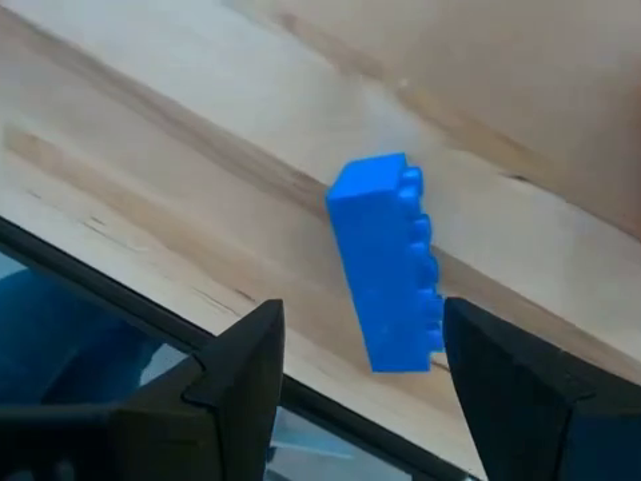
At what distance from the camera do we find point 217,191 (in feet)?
0.533

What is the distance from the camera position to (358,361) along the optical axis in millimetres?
185

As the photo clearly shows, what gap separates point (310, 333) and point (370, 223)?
81 mm

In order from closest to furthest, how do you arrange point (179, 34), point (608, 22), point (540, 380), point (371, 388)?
point (540, 380), point (608, 22), point (179, 34), point (371, 388)

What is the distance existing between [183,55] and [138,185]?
5.5 centimetres

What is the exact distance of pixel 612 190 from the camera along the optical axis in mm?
128

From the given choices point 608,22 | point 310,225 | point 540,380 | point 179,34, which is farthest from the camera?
point 310,225

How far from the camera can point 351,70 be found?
0.428ft

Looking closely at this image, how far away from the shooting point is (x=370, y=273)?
0.127 meters

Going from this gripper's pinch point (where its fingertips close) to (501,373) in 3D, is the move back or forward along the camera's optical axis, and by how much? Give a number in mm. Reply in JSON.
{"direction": "back", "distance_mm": 34}

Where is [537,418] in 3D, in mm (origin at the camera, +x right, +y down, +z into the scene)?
(33, 27, 65)

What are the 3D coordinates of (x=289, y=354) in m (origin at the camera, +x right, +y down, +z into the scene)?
(-0.014, 0.051, 0.193)

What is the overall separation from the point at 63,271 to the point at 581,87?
21.6 centimetres

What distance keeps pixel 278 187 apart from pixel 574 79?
0.316ft

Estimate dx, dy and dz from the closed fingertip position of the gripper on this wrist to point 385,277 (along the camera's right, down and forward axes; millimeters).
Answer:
(6, -8, 17)

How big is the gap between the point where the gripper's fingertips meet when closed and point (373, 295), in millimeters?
22

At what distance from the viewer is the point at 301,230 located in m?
0.161

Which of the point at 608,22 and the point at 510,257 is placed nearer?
the point at 608,22

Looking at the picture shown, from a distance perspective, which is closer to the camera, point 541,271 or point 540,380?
point 540,380

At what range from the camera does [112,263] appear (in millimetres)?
194

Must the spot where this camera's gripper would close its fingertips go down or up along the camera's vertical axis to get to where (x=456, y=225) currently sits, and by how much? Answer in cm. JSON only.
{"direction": "up", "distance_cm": 2.4}

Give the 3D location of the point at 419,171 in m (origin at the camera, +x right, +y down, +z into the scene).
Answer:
(0.031, -0.021, 0.134)

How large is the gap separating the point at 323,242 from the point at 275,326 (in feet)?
0.237

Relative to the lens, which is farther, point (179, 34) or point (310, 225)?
point (310, 225)

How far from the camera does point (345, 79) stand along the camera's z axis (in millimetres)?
132

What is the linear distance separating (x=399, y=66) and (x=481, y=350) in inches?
3.33

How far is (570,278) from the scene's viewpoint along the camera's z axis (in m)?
0.144
